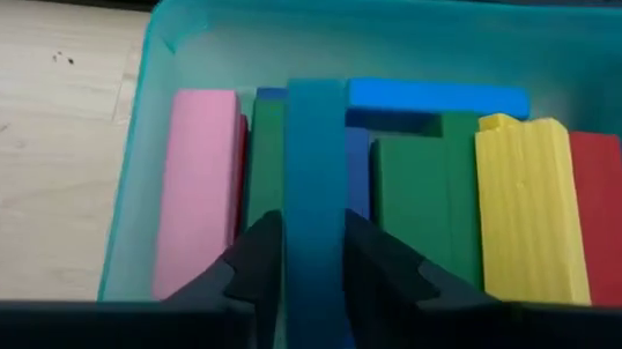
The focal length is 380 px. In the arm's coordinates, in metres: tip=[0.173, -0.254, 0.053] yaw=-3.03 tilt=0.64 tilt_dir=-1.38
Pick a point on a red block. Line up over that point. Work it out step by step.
Red block: at (611, 254)
Going straight down, the gripper lands at: (308, 222)
Gap right in the image ≈ 0.108 m
Gap up in the image ≈ -0.009 m
Image right, in the arm's axes = (cos(yaw), sin(yaw)) = (cos(-3.03), sin(-3.03)) = (-0.994, -0.111)
Image up, in the arm's axes = (-sin(yaw), cos(yaw)) = (0.111, -0.994)
Move = gap right × image right + gap up × image up = 0.108 × (-0.994, -0.111) + (-0.009) × (0.111, -0.994) = (-0.108, -0.003) m
New position = tip + move = (0.173, -0.254) + (-0.108, -0.003) = (0.065, -0.257) m
Length of the move = √((-0.108)² + (-0.003)²) = 0.108 m
Already lined up (within 0.02 m)? 0.108 ≥ 0.02, so no
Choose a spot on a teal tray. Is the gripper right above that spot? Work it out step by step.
Teal tray: at (238, 37)
Going straight down, the gripper lands at: (308, 222)
Gap right in the image ≈ -0.024 m
Gap up in the image ≈ 0.071 m
Image right, in the arm's axes = (cos(yaw), sin(yaw)) = (cos(-3.03), sin(-3.03)) = (-0.994, -0.111)
Image up, in the arm's axes = (-sin(yaw), cos(yaw)) = (0.111, -0.994)
Move = gap right × image right + gap up × image up = -0.024 × (-0.994, -0.111) + 0.071 × (0.111, -0.994) = (0.032, -0.068) m
New position = tip + move = (0.173, -0.254) + (0.032, -0.068) = (0.205, -0.322) m
Length of the move = √(0.032² + (-0.068)²) = 0.075 m
Lined up (within 0.02 m)? 0.075 ≥ 0.02, so no
